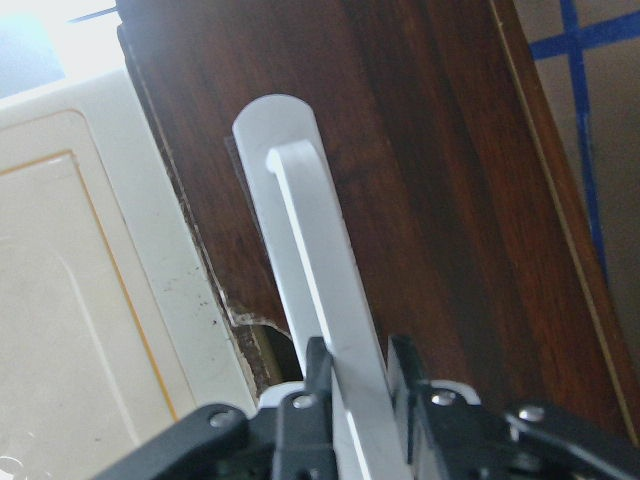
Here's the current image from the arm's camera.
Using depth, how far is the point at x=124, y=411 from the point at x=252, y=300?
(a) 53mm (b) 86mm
b
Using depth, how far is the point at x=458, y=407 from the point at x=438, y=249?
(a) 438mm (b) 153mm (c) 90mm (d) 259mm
b
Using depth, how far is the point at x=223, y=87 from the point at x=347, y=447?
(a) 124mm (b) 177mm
b
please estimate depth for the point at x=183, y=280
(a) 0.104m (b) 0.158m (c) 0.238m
c
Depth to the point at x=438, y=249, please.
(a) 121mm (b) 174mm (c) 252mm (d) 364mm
c
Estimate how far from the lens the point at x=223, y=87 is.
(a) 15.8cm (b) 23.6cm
b
